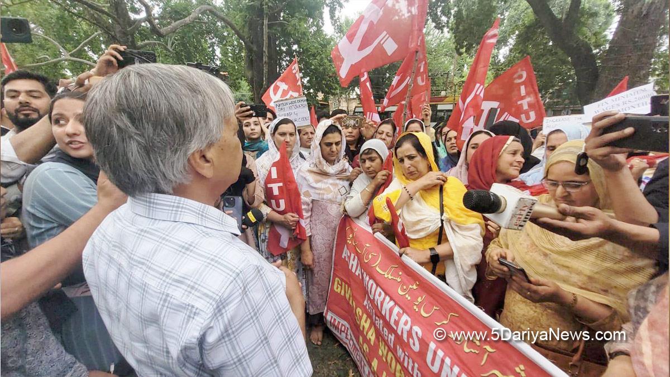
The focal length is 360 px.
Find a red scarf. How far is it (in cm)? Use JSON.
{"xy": [486, 163], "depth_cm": 191.2}
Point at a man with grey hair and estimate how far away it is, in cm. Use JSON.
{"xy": [182, 233], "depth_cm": 81.0}
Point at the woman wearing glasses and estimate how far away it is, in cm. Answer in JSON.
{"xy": [566, 271], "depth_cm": 124.7}
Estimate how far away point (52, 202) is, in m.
1.106
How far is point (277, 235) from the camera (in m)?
2.334
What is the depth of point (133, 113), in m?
0.776
